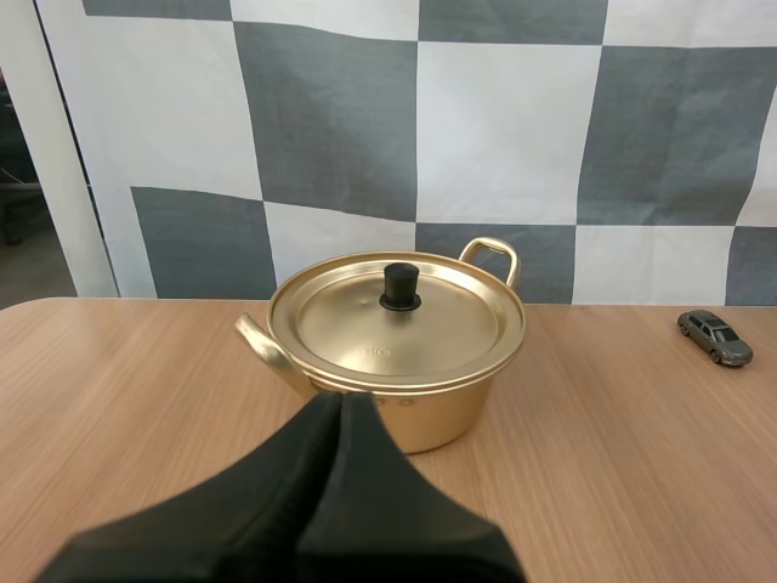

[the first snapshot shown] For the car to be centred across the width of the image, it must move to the left.
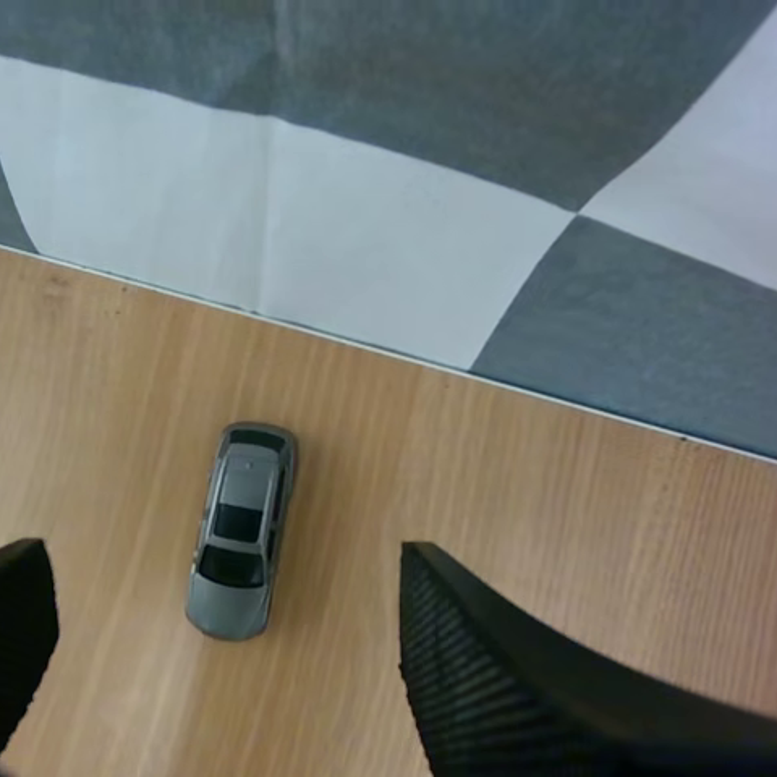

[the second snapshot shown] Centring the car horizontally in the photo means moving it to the right.
